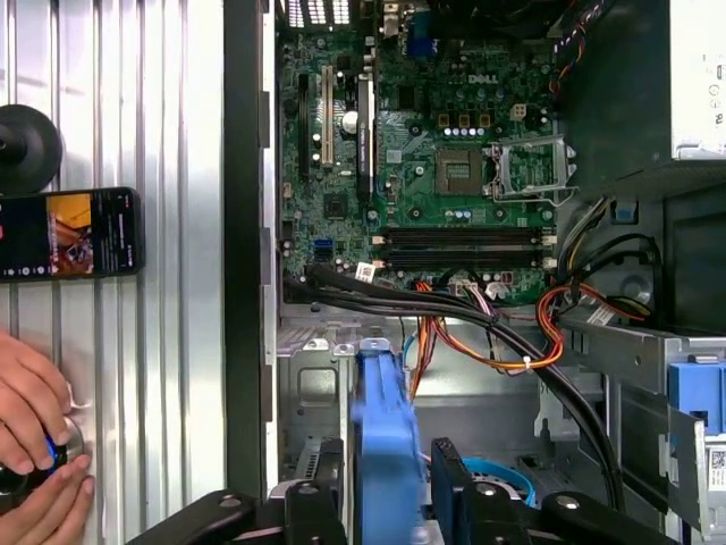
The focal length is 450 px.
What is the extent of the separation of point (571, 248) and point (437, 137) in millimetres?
153

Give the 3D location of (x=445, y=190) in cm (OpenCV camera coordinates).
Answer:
(7.3, -7.8, 39.8)

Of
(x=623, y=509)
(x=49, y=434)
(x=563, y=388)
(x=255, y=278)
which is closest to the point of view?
(x=255, y=278)

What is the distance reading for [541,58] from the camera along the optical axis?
40.1cm

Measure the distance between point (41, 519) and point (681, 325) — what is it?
57.3cm

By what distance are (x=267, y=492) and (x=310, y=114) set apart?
302 millimetres

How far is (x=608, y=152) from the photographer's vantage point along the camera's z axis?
0.328 metres

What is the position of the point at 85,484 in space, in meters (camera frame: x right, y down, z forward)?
(-0.255, 0.190, 0.407)

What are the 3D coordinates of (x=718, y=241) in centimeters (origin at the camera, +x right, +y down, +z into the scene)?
(28.0, -2.9, 35.0)

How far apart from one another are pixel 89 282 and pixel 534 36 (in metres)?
0.441

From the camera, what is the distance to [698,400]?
249mm

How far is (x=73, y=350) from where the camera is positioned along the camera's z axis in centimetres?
41.5

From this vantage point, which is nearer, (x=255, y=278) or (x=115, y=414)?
(x=255, y=278)

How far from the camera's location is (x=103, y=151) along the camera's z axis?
414mm

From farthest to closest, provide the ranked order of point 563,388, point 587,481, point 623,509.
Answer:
1. point 587,481
2. point 563,388
3. point 623,509

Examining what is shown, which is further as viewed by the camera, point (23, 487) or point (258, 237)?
point (23, 487)

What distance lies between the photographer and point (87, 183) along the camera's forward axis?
41.4cm

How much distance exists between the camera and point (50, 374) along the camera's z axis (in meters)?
0.393

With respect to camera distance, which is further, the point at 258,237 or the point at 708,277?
the point at 708,277

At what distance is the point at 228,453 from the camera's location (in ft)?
0.795

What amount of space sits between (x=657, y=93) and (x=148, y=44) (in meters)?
0.420

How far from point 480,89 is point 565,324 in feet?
0.717

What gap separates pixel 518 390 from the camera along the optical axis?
42.0 centimetres
